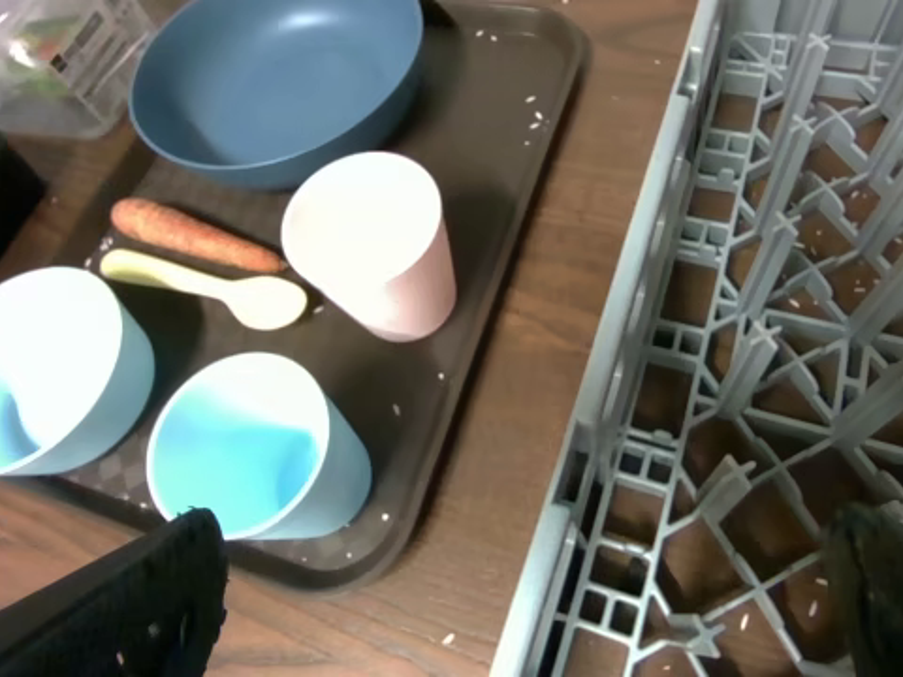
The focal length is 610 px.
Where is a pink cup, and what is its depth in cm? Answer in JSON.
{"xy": [362, 228], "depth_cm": 32.1}
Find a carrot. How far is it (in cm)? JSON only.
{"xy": [149, 222], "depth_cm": 38.0}
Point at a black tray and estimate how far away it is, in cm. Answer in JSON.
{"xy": [505, 53], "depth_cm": 43.8}
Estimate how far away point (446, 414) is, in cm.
32.0
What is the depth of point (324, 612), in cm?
29.2
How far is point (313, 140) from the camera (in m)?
0.42
